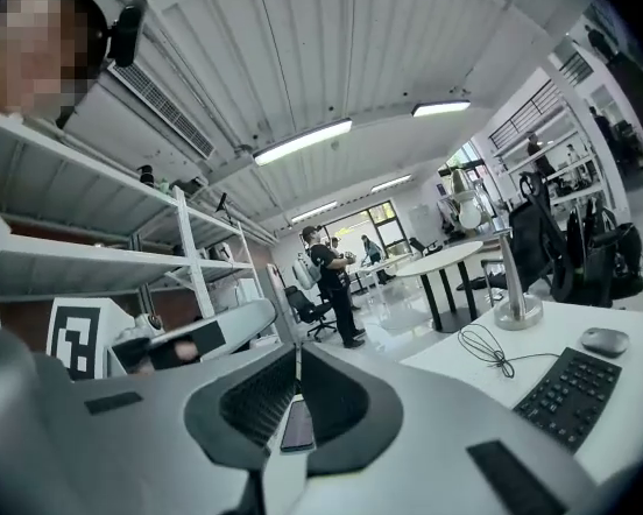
what depth is pixel (284, 173) at 2.87 m
I'm trying to figure out how much farther back pixel (353, 331) is than pixel (185, 248). Any idea? 1.44 m
I need to know which is nearer the camera, pixel (273, 152) or pixel (162, 291). pixel (162, 291)
